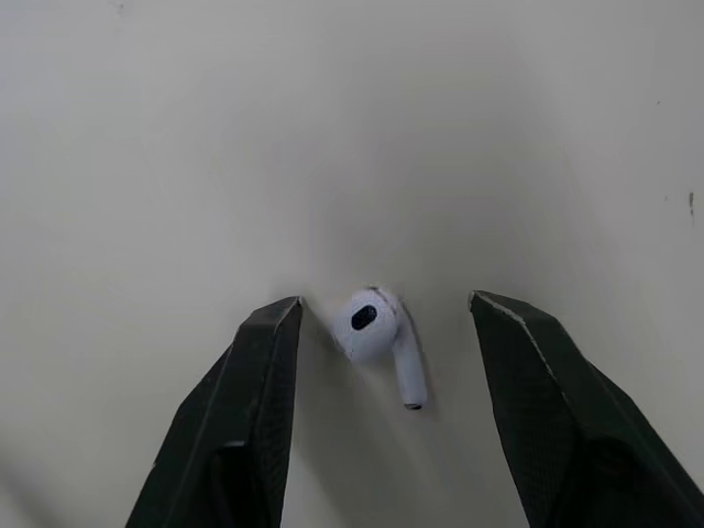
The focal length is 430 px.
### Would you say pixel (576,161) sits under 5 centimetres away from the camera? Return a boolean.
False

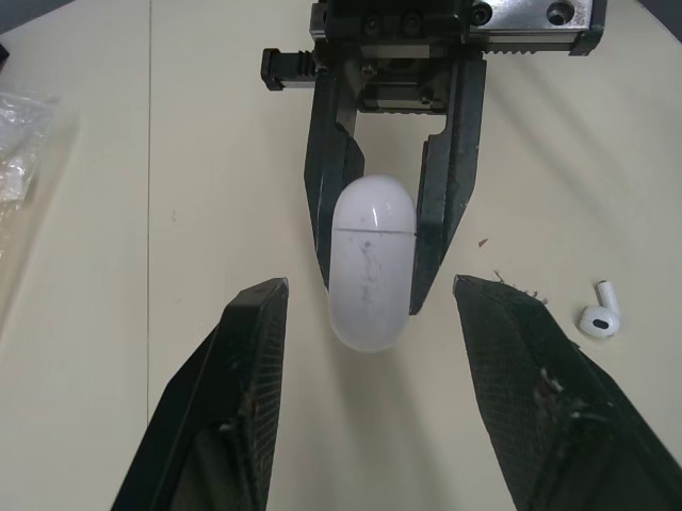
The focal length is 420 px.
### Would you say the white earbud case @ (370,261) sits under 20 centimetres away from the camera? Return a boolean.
True

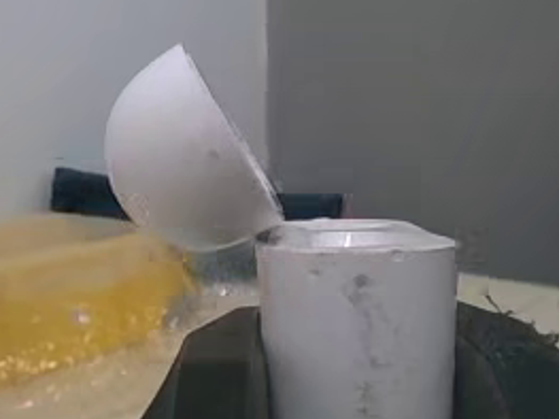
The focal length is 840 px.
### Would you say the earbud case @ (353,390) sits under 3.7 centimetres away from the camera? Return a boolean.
False

